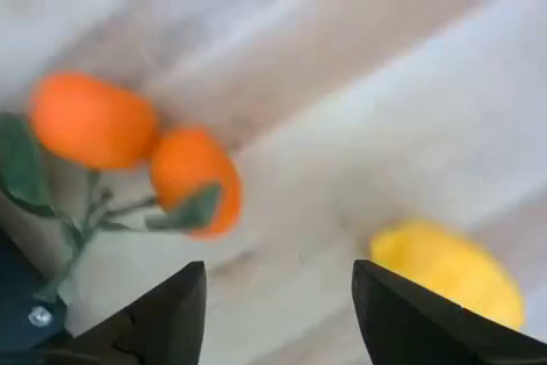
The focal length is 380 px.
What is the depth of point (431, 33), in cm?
15.4
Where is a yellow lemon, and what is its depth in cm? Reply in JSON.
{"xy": [446, 270], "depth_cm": 14.9}
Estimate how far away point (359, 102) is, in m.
0.162
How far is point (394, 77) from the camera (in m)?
0.159
